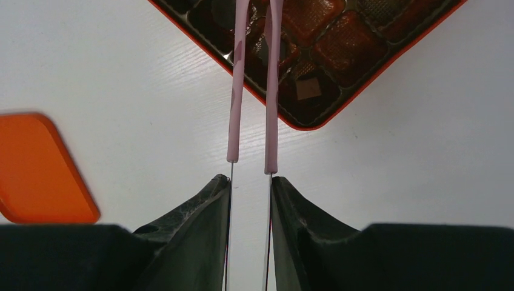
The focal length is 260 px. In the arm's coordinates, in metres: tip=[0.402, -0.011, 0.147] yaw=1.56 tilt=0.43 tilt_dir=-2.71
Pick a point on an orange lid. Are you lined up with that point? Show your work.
Orange lid: at (45, 197)
Spot straight below the gripper: (278, 102)
Gap right in the picture: about -0.355 m
Gap up in the picture: about -0.176 m
Picture right, in the arm's axes = (cos(yaw), sin(yaw)) = (cos(1.56), sin(1.56)) = (0.011, 1.000)
Picture up, in the arm's axes = (-sin(yaw), cos(yaw)) = (-1.000, 0.011)
Move = gap right * picture right + gap up * picture up = -0.355 * (0.011, 1.000) + (-0.176) * (-1.000, 0.011) = (0.172, -0.357) m
Target = tip + move = (0.402, -0.011) + (0.172, -0.357) = (0.574, -0.368) m
Length of the move = sqrt(0.172^2 + (-0.357)^2) = 0.396 m
Lined up (within 0.02 m)? 0.396 >= 0.02, so no
